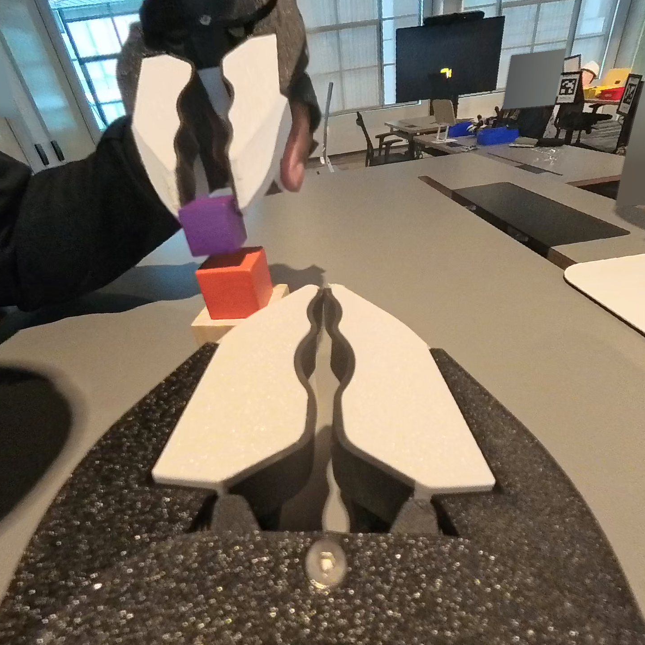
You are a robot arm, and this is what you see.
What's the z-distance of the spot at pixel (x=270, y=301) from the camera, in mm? about 177 mm
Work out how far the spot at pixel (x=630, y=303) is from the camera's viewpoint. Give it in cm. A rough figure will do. about 28 cm
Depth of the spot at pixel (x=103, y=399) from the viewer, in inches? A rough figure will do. about 11 in
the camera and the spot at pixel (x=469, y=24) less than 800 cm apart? yep
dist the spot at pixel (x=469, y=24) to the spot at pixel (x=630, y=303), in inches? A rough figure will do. about 246 in
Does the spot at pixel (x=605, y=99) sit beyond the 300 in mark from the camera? nope
